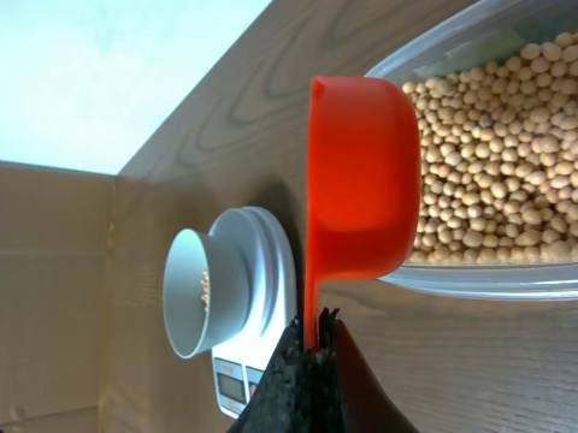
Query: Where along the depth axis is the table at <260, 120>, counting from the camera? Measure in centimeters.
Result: 45.3 cm
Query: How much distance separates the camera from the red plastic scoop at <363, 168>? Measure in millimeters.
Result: 93 mm
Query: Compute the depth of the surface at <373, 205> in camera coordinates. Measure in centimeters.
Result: 9.3 cm
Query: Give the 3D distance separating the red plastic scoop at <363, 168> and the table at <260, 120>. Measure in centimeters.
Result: 37.7 cm
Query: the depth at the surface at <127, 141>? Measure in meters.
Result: 0.875 m
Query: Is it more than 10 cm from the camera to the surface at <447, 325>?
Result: Yes
